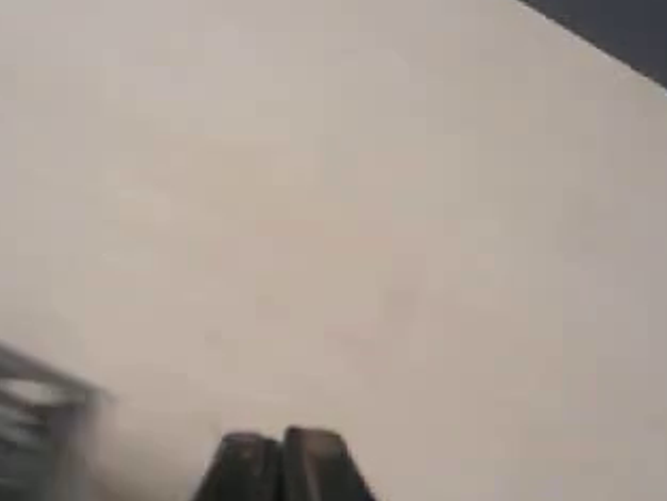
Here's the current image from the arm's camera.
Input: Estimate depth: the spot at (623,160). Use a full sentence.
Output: Measured from the camera, the spot at (623,160) is 515 mm away.
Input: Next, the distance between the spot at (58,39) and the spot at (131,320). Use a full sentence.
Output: The spot at (131,320) lies at a distance from the spot at (58,39) of about 113 mm.
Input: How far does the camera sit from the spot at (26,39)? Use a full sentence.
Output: The spot at (26,39) lies at roughly 390 mm from the camera.
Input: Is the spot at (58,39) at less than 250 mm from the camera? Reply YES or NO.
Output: NO
